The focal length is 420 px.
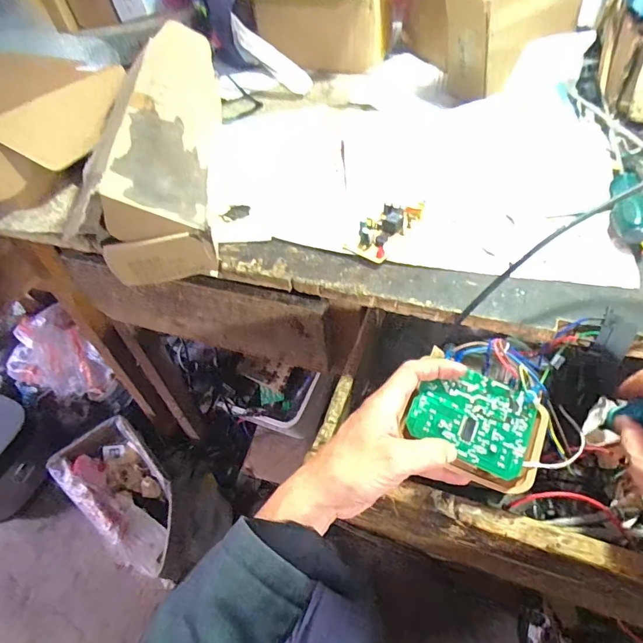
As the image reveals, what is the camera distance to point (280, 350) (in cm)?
59.6

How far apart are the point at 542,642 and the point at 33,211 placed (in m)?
1.169

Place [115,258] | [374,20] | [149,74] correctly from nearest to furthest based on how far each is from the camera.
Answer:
1. [115,258]
2. [149,74]
3. [374,20]

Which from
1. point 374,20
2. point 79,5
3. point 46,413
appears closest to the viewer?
point 374,20

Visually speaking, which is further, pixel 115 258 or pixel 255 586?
pixel 115 258

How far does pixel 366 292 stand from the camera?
40.9cm

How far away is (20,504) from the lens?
3.661 feet

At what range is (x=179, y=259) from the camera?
1.367ft

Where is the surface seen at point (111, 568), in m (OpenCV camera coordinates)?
(-0.499, 0.586, 1.007)

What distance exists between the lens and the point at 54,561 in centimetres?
106.3

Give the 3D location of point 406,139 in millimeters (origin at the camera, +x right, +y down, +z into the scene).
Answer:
(119, -256, 595)

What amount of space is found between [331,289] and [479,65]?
1.292 feet

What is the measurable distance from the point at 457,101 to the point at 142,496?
3.404ft

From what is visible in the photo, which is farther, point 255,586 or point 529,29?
point 529,29

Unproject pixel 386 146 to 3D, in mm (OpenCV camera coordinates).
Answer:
(90, -242, 588)

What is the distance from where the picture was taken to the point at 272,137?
0.604 meters

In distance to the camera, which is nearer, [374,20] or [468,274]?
[468,274]

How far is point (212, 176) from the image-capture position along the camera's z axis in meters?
0.532

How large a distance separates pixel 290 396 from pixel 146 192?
635 mm

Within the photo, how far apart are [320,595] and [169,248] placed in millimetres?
474

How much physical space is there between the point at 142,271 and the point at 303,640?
481 mm

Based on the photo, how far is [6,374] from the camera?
120.4 centimetres

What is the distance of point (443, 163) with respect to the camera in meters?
0.555
